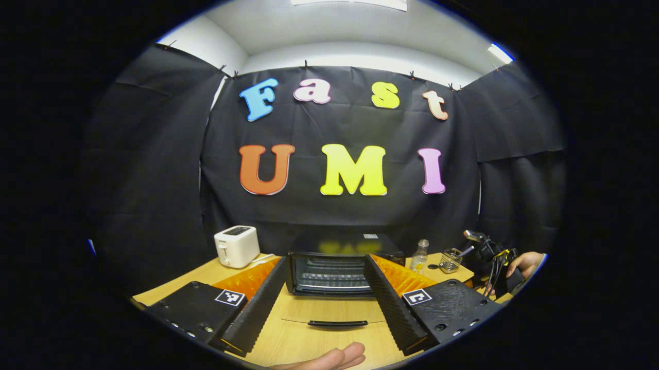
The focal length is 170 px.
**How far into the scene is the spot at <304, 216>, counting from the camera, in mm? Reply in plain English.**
The camera is separated from the spot at <304, 216> by 759mm.

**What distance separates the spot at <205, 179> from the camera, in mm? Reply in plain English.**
Along the camera's viewing axis, the spot at <205, 179> is 760mm out.

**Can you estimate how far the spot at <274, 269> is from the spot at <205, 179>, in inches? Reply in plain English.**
A straight line from the spot at <205, 179> to the spot at <274, 269> would be 36.7in long.

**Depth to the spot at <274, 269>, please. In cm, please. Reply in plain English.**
The z-distance from the camera to the spot at <274, 269> is 11.3cm.

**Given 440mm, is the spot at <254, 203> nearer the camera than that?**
no

